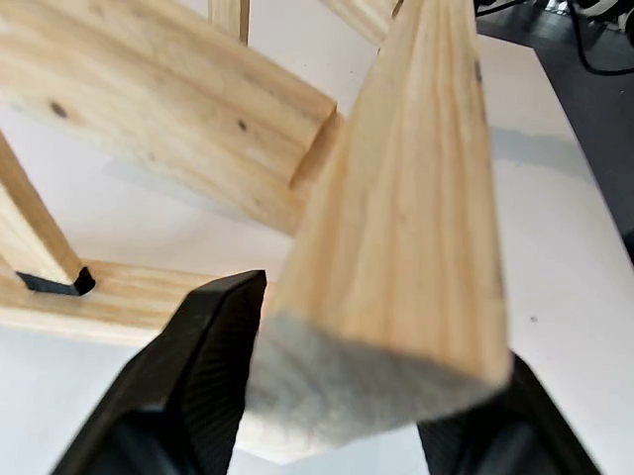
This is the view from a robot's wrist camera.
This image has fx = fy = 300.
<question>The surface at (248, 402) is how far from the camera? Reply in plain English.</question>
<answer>Approximately 7.4 centimetres.</answer>
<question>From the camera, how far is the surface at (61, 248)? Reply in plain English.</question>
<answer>Roughly 12.0 centimetres from the viewpoint.</answer>
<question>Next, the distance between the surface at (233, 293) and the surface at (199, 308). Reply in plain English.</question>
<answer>~0.8 centimetres</answer>
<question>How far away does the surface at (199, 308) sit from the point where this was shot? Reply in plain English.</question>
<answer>About 6.5 centimetres from the camera.</answer>
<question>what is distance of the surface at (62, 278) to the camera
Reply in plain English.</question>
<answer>12.6 centimetres.</answer>
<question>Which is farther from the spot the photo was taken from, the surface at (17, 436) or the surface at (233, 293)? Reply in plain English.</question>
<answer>the surface at (17, 436)</answer>
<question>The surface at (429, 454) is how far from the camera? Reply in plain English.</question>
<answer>6.7 centimetres from the camera.</answer>
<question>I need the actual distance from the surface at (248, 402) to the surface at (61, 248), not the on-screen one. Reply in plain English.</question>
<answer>It comes to 10.6 centimetres.</answer>
